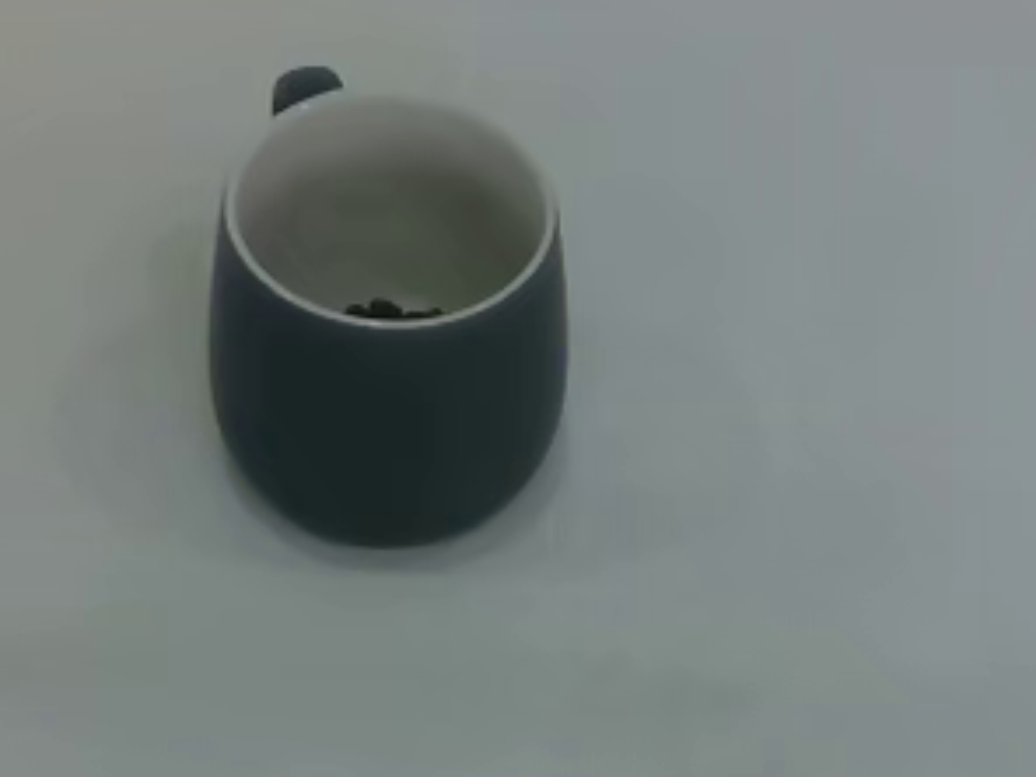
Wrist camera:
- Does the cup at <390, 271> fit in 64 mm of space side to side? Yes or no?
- No
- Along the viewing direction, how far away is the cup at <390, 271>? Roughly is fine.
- Approximately 574 mm
